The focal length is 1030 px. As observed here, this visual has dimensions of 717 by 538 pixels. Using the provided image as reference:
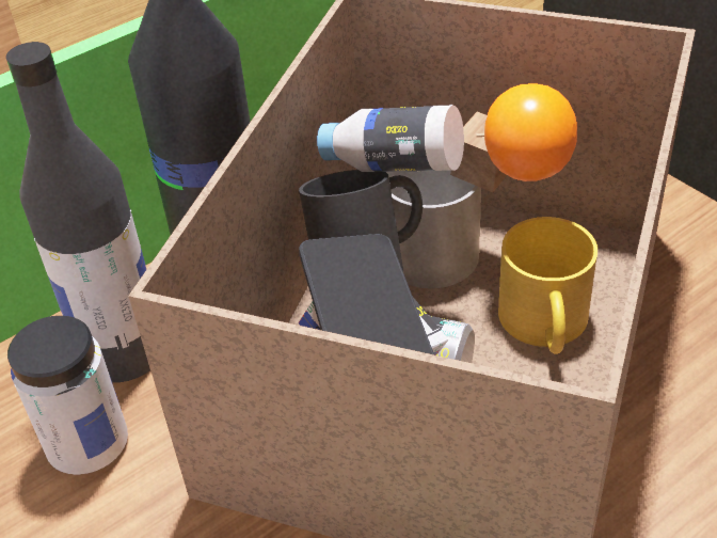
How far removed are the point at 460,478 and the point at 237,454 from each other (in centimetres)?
16.6

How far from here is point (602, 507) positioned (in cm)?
76.8

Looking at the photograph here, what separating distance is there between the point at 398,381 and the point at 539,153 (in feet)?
0.88

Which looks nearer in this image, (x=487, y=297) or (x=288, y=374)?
(x=288, y=374)

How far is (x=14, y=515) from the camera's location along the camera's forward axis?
2.605 feet

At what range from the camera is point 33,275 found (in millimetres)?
1093

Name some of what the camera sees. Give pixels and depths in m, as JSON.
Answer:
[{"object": "jar", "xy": [67, 394], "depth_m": 0.748}, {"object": "mug", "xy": [545, 297], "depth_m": 0.842}, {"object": "bottle", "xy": [396, 139], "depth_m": 0.797}, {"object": "phone", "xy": [363, 290], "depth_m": 0.746}]

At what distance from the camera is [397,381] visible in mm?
612

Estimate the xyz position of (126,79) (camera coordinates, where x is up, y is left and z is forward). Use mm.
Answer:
(190, 233, 1039)

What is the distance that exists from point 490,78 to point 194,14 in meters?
0.28

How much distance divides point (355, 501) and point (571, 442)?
18.5 cm

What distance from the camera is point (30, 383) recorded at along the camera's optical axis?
742 mm

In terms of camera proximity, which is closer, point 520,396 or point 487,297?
point 520,396

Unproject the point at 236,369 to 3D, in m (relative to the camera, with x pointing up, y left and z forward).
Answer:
(-0.064, 0.078, 0.660)

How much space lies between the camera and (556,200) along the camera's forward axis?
987 millimetres

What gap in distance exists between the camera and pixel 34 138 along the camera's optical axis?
2.424 ft

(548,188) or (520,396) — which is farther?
(548,188)

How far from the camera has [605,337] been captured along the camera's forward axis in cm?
88.6
